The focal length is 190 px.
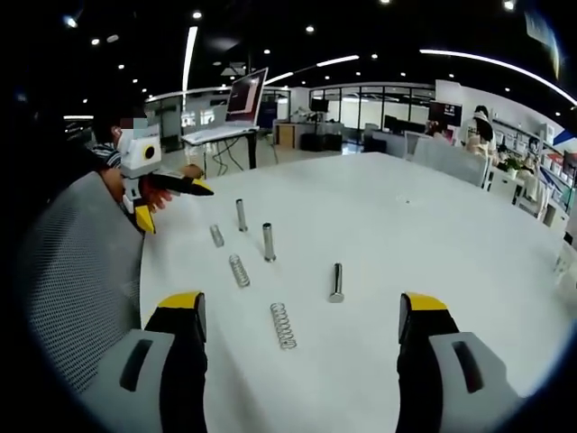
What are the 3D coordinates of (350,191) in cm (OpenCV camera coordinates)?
(15.1, -6.1, 51.4)

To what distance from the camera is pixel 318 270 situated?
0.255 metres

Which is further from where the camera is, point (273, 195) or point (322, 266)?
point (273, 195)

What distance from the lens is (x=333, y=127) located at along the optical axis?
4.714 meters

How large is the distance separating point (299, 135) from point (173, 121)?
148.72 inches

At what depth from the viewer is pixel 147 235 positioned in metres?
0.314

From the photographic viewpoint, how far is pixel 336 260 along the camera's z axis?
0.892 feet

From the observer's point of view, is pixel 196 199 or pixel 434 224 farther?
pixel 196 199

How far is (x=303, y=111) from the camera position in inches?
197.31

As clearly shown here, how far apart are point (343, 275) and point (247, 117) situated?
68.1cm

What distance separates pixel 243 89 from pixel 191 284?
31.96 inches

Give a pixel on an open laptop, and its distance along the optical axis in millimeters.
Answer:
[244, 98], 694 millimeters

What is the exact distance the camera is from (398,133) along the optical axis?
3864 millimetres

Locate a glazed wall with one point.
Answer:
(361,98)

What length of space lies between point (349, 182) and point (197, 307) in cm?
57.5

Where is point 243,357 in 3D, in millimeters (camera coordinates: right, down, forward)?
(-50, 139, 141)

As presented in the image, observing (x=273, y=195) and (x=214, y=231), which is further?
(x=273, y=195)

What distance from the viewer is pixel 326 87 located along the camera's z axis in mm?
4870

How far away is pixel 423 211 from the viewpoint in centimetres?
41.4
